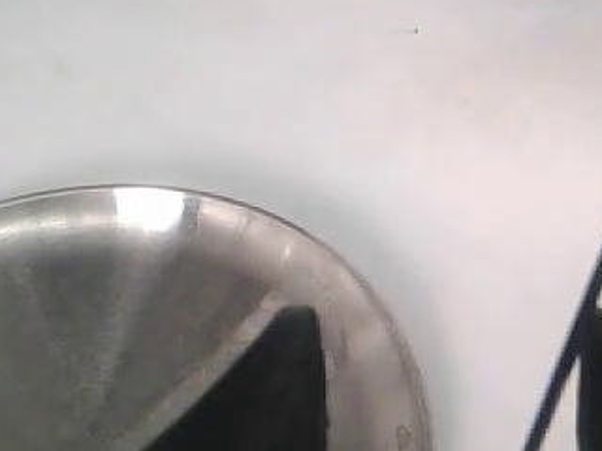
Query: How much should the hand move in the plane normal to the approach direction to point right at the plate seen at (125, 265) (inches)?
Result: left: 5.5 inches, down: 5.0 inches
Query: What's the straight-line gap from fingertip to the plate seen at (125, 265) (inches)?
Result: 12.5 inches
